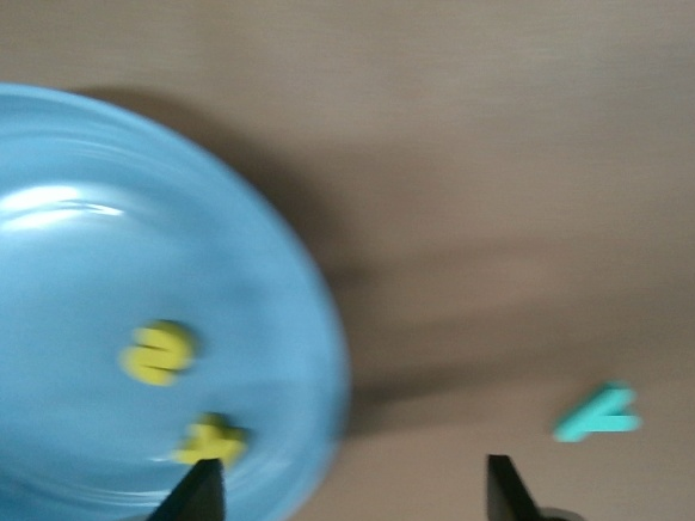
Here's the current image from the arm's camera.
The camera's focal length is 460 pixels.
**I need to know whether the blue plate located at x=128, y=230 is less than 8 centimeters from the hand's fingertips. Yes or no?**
no

